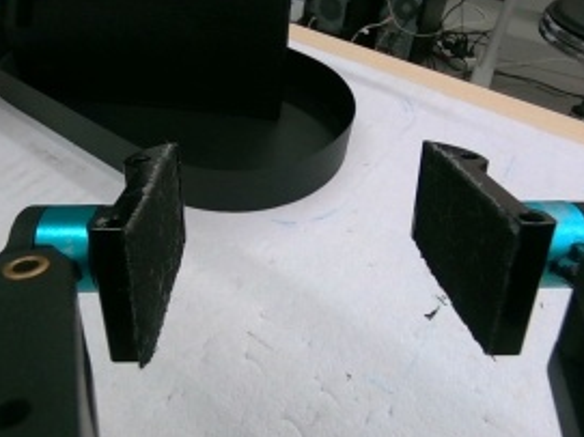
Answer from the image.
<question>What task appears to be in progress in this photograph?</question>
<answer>Unclear; the gripper is open and empty.</answer>
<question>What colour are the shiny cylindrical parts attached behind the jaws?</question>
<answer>The shiny cylindrical parts are turquoise blue.</answer>
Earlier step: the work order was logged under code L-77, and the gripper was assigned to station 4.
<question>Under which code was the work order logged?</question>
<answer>L-77</answer>
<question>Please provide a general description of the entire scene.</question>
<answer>Two black gripper jaws stand open above a white, marked surface, with nothing held between them. Behind them is a large black object with a rounded, raised rim. Cables and other equipment are visible in the background beyond the edge of the table.</answer>
<question>What's the camera depth reading for the spot near (151, 44) in cm? Reply in plain English.</question>
<answer>Roughly 29.4 cm from the viewpoint.</answer>
